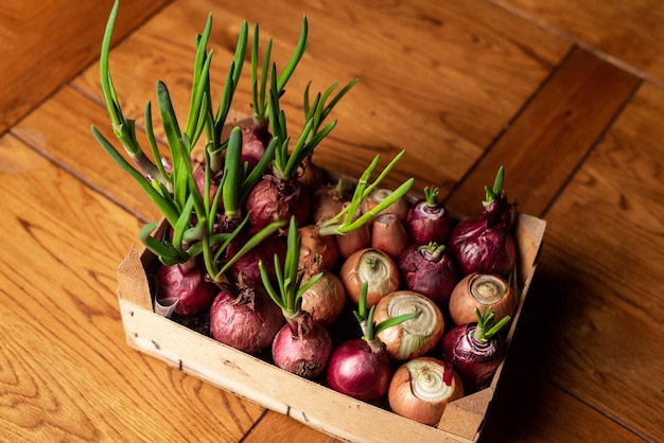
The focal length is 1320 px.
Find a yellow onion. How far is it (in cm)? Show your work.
Pixel: (423, 389)
Edge pixels: (388, 401), (458, 377)
Span in the image = √((458 - 388)² + (401 - 377)²) = 74 px
Real span ≈ 6.3 cm
Depth = focal length × real span / span in the image = 1320 × 6.3 / 74 = 112.4 cm
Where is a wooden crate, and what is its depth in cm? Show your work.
Pixel: (293, 386)
Edge pixels: (127, 341), (496, 379)
Span in the image = √((496 - 127)² + (379 - 341)²) = 371 px
Real span ≈ 32.9 cm
Depth = focal length × real span / span in the image = 1320 × 32.9 / 371 = 117.1 cm
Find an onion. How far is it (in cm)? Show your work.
Pixel: (364, 357)
Edge pixels: (352, 396), (367, 285)
Span in the image = √((367 - 352)² + (396 - 285)²) = 112 px
Real span ≈ 9.7 cm
Depth = focal length × real span / span in the image = 1320 × 9.7 / 112 = 114.3 cm
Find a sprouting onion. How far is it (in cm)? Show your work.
Pixel: (299, 325)
Edge pixels: (291, 217), (308, 376)
Span in the image = √((308 - 291)² + (376 - 217)²) = 160 px
Real span ≈ 13.8 cm
Depth = focal length × real span / span in the image = 1320 × 13.8 / 160 = 113.8 cm
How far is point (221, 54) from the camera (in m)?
1.523
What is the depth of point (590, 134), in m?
1.489
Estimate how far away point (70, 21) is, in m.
1.528
